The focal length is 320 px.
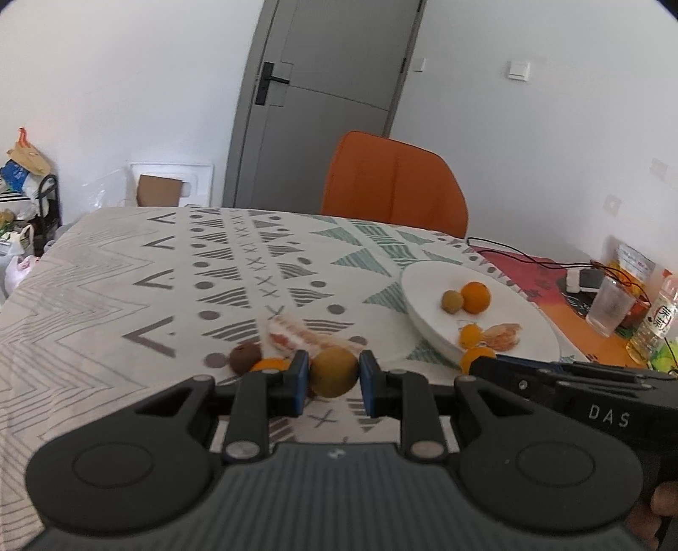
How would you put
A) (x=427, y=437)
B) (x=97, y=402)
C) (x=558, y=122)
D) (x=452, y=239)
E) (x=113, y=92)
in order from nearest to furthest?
(x=427, y=437) → (x=97, y=402) → (x=452, y=239) → (x=558, y=122) → (x=113, y=92)

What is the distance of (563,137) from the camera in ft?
2.479

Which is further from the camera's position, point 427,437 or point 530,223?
point 530,223

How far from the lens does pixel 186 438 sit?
2.31 inches

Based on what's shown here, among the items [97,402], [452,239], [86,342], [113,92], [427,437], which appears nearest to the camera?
[427,437]

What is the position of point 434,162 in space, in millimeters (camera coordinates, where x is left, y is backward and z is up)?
(-302, -883, 368)

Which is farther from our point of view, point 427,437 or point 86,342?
point 86,342

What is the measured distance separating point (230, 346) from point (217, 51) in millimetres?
1591

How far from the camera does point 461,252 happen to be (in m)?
0.558

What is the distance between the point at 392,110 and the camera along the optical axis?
164.3cm

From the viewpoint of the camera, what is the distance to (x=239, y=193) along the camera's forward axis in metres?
1.617

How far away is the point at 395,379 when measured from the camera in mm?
105

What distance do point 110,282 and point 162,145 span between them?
144.5 cm

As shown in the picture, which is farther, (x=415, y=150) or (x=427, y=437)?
(x=415, y=150)

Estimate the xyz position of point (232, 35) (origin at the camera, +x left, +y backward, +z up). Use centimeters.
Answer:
(51.2, -113.8, 122.5)

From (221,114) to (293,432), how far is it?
161.0 centimetres

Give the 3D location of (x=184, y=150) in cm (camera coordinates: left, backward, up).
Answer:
(78.0, -138.7, 68.3)

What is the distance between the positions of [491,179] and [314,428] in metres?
1.191

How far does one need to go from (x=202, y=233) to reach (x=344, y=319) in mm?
227

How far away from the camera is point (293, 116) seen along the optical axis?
1492 mm

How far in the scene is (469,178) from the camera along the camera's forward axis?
118.6 centimetres

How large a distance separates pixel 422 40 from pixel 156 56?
144.0cm

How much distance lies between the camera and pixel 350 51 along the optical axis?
136.9 centimetres
